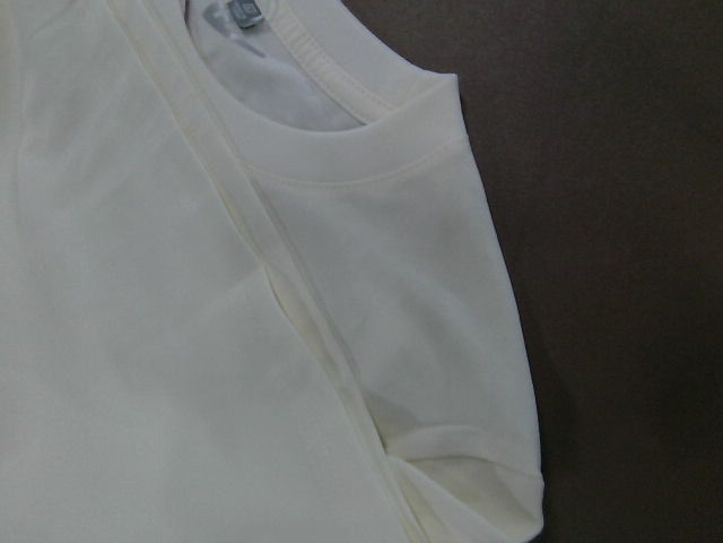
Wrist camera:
The distance from the camera to point (x=703, y=304) is sixteen centimetres.
Point (x=97, y=364) lies at a distance from point (x=630, y=291) of about twenty-two centimetres.
The vector from point (x=336, y=397) to point (x=545, y=371) has a length of eight centimetres.
The camera sees point (x=199, y=497) at a depth of twenty-one centimetres.
The distance between the lens and point (x=630, y=291) is seventeen centimetres.
Straight-line distance, point (x=377, y=487) to point (x=199, y=497): eight centimetres.
Point (x=545, y=371) has a depth from the camera of seventeen centimetres.
Point (x=97, y=364) sits twenty-four centimetres from the camera.
